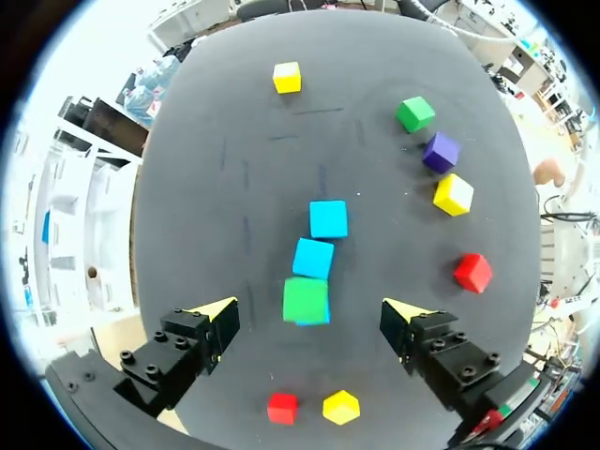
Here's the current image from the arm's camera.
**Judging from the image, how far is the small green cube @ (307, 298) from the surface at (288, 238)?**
8 cm

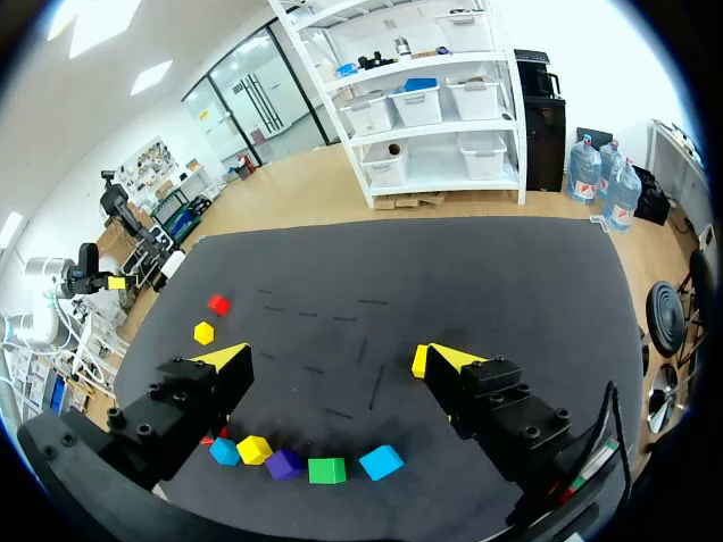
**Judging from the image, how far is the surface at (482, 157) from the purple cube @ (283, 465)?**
149 cm

